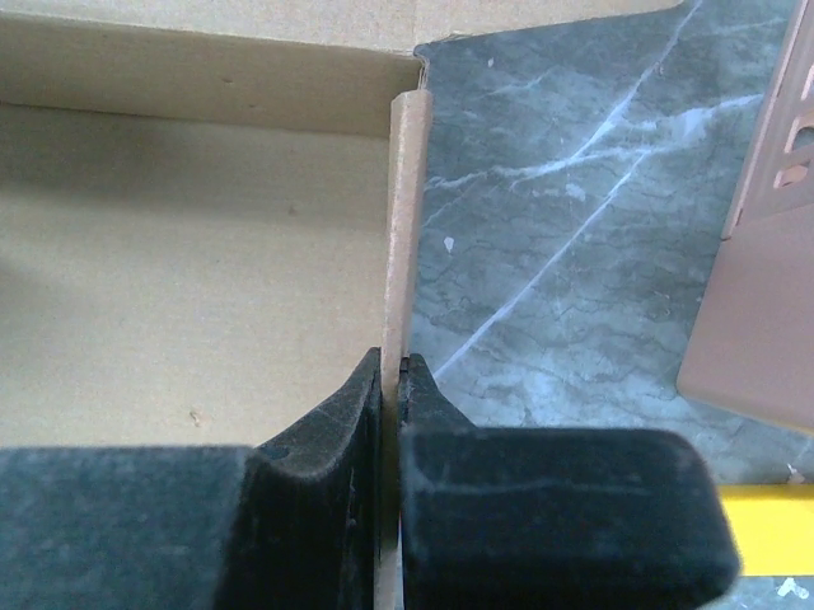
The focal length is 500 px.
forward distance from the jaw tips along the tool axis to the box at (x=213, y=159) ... 7.3cm
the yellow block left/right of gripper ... Right
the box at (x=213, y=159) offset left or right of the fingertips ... 7.1cm left
